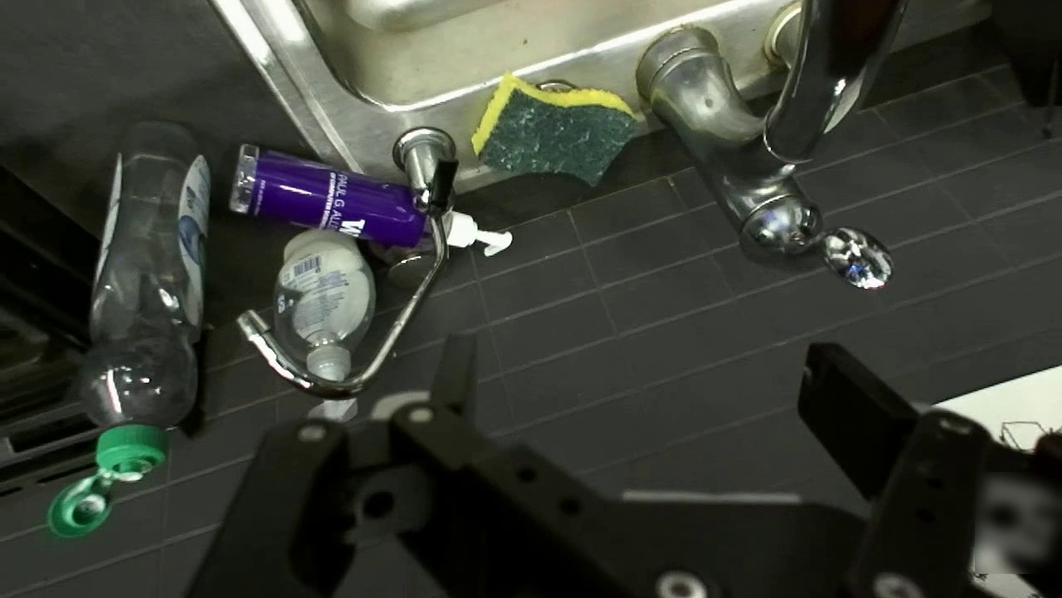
Q1. what is distance of the sponge to the camera
In centimetres, please. Return JSON.
A1. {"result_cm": 43.8}

Q2. Does the purple bottle fit in 7.4 centimeters of space side to side? Return JSON.
A2. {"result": true}

Q3. Give the true size of the purple bottle along its longest axis. In centimetres, please. Return JSON.
A3. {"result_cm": 13.1}

Q4. Now find how far the purple bottle at pixel (293, 189) is from the sponge at pixel (551, 131). In centimetres, please. Return JSON.
A4. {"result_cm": 18.4}

Q5. I need the length of the sponge. In centimetres, please. Return JSON.
A5. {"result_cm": 11.2}

